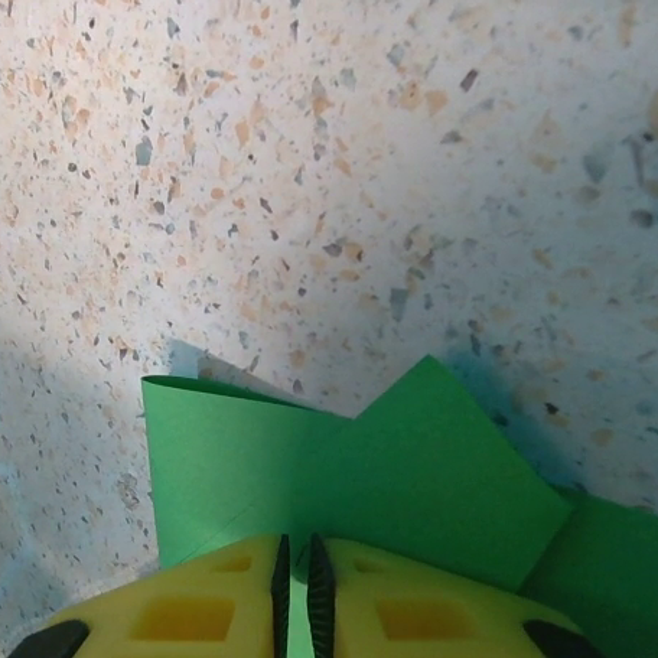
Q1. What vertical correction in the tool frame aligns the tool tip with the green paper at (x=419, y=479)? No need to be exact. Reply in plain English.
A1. Looks like 0.02 metres up.

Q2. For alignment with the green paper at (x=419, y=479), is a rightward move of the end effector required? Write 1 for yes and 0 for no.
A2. 1

